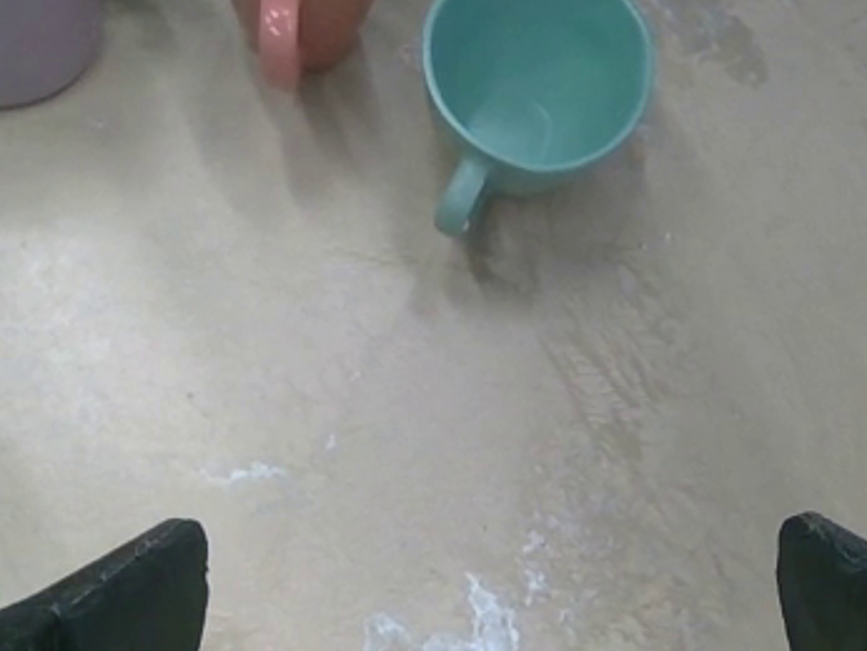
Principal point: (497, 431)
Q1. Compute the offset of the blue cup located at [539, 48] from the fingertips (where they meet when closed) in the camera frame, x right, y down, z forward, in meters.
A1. [0.018, -0.170, 0.246]

